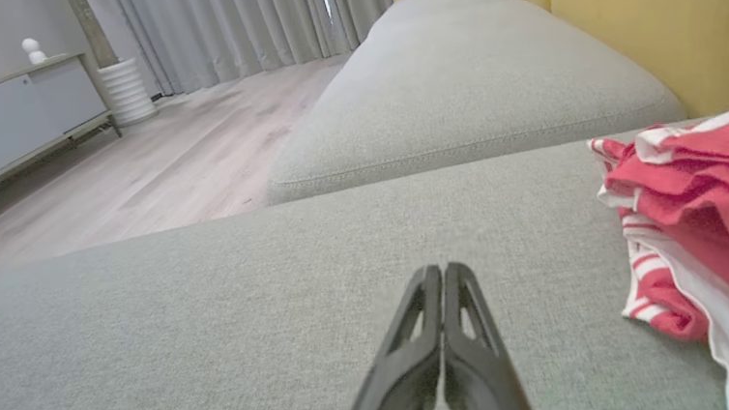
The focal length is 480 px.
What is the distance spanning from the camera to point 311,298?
27.9 cm

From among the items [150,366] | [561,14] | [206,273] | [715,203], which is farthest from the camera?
[561,14]

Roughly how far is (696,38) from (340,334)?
0.558 m

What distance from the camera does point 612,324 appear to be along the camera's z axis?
0.640 ft

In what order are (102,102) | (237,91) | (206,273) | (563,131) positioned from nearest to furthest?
(206,273) < (563,131) < (102,102) < (237,91)

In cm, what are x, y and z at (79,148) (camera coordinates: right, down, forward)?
(-162.3, -31.7, 303.4)

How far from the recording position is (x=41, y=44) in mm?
2979

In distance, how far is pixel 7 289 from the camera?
0.458 meters

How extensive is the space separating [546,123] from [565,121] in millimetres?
21

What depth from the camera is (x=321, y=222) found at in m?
0.375

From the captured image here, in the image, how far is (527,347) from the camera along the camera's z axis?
19.9 centimetres

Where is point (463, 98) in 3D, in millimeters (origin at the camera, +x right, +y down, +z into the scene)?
(130, -140, 626)

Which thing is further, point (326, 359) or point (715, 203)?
point (326, 359)

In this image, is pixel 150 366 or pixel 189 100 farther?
pixel 189 100

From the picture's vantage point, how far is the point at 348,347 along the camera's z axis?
0.766ft

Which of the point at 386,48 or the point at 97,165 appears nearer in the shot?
the point at 386,48

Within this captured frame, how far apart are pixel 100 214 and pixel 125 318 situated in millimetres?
1690

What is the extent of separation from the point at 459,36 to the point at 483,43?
117 millimetres

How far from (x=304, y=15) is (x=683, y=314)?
12.120 feet

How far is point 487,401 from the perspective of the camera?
0.066 metres

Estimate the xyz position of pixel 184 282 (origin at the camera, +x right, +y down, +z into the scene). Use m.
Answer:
(-0.122, 0.054, 0.346)

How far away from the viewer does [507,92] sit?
0.607 m

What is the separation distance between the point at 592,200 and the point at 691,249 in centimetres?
11.0
